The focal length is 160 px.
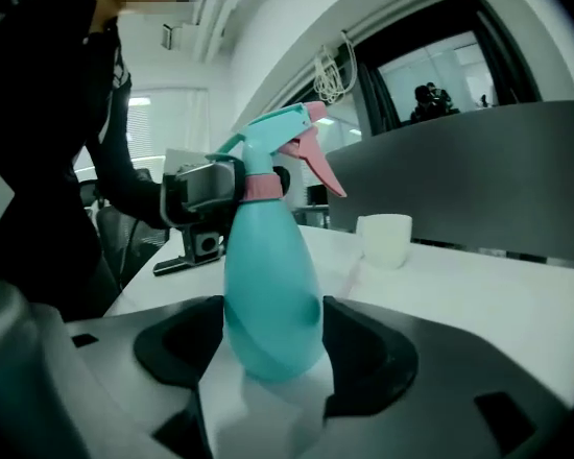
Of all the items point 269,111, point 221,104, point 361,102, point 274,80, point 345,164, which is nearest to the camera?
point 345,164

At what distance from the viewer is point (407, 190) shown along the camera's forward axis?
0.291m

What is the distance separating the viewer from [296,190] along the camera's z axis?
204.1 centimetres

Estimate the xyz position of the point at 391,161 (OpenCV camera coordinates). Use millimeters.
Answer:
(234, -147, 302)

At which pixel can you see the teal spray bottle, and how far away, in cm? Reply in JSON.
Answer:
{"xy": [268, 287], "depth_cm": 8.1}

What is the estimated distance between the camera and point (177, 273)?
1.018 ft

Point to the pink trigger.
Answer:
(317, 166)

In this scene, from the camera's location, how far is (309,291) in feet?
0.293

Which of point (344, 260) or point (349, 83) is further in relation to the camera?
point (349, 83)

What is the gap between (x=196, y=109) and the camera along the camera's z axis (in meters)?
1.322

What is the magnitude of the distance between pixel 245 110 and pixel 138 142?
121.4cm

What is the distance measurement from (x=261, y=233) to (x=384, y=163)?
0.365 m

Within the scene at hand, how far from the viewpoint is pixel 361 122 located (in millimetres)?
669

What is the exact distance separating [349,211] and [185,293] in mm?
444

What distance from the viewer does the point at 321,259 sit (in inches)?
13.15

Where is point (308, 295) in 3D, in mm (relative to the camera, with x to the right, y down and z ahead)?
(13, 38, 88)

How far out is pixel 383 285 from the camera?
205mm

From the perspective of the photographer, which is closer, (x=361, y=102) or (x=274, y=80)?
(x=361, y=102)

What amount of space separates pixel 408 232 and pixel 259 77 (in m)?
1.386
